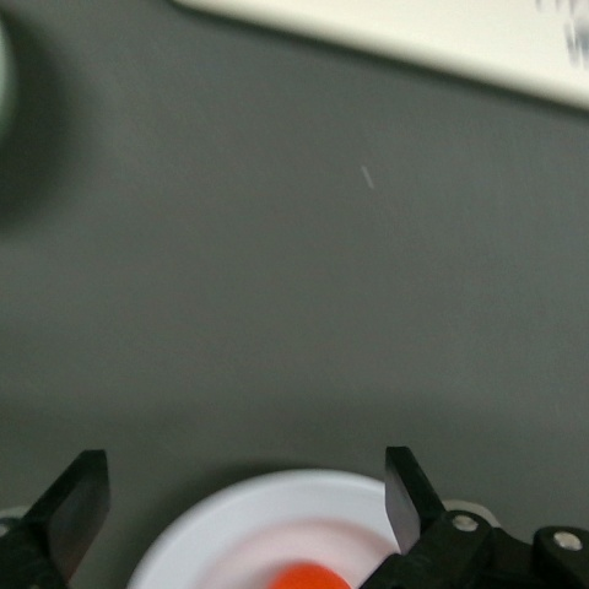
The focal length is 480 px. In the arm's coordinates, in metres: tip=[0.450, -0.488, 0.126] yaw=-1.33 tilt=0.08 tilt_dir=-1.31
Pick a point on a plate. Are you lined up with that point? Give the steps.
Plate: at (250, 540)
Where the gripper would land: (245, 378)
Offset right in the picture ≈ 0.001 m
Offset up in the picture ≈ -0.100 m
Picture right, in the arm's axes = (cos(yaw), sin(yaw)) = (cos(-1.33), sin(-1.33)) = (0.238, -0.971)
Picture up, in the arm's axes = (-sin(yaw), cos(yaw)) = (0.971, 0.238)
Move = offset right × picture right + offset up × picture up = 0.001 × (0.238, -0.971) + (-0.100) × (0.971, 0.238) = (-0.097, -0.025) m
New position = tip + move = (0.450, -0.488) + (-0.097, -0.025) = (0.353, -0.513) m
Length of the move = √((-0.097)² + (-0.025)²) = 0.100 m
Lined up (within 0.02 m)? 0.100 ≥ 0.02, so no
